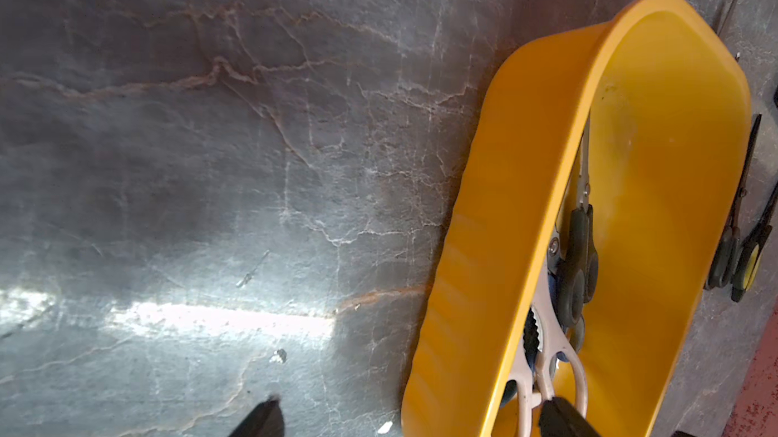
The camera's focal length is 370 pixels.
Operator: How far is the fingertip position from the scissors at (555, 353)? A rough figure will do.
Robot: Estimated at 0.18 m.
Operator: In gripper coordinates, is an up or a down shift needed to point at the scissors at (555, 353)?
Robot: It's down in the gripper's frame.
